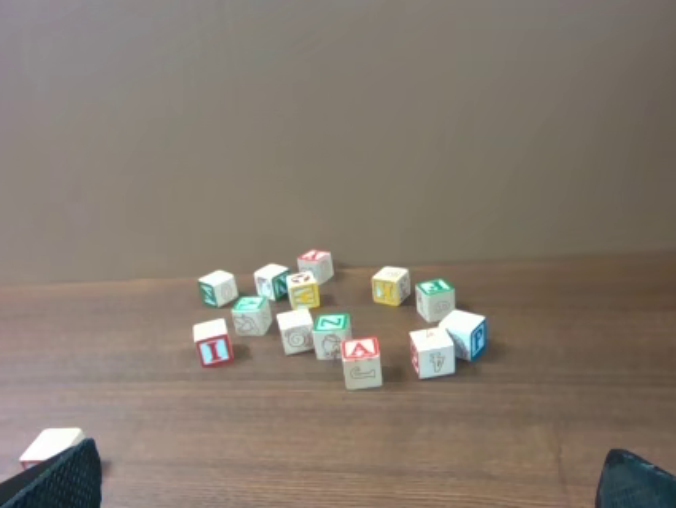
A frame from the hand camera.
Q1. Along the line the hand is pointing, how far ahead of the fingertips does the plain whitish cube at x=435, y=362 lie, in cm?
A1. Something like 28.3 cm.

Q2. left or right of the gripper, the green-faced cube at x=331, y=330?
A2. My answer: left.

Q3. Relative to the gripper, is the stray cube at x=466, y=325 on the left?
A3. No.

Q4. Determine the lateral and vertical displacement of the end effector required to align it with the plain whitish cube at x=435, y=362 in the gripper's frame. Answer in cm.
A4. Move the gripper 6.7 cm to the right and 16.0 cm down.

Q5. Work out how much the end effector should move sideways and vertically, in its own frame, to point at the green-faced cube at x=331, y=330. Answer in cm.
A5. In the gripper's frame, pointing the fingers straight at the green-faced cube at x=331, y=330 calls for a shift of 1.8 cm to the left and 15.5 cm down.

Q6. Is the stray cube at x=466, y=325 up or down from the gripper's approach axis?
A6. For pointing at the stray cube at x=466, y=325, the required vertical shift in the end effector's frame is down.

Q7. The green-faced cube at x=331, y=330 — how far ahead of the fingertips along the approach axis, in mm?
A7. Roughly 326 mm.

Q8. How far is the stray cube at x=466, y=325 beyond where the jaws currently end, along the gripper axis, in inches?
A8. 12.2 in along the approach axis.

